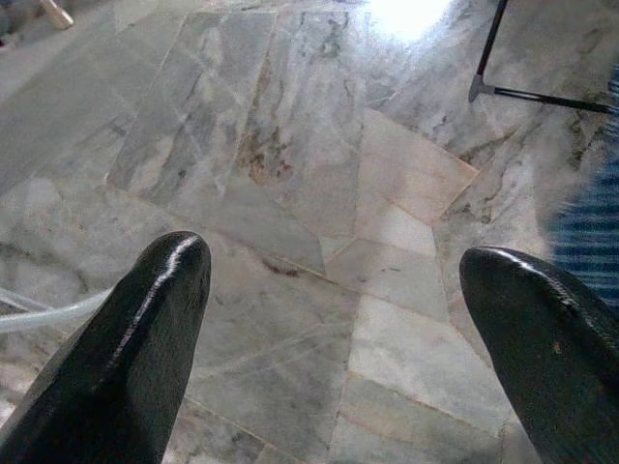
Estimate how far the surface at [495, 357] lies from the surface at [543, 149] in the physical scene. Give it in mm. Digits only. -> 1016
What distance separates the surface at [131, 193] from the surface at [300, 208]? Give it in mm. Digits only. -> 402
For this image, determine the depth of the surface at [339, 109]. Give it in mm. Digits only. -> 1030
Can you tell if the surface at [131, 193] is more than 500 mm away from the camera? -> yes
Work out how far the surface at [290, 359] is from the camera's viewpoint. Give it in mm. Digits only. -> 715
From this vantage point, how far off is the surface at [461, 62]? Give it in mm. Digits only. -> 1114
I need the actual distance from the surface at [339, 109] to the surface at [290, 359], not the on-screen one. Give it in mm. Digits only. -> 646
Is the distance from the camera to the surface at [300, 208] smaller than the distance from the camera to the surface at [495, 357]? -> no
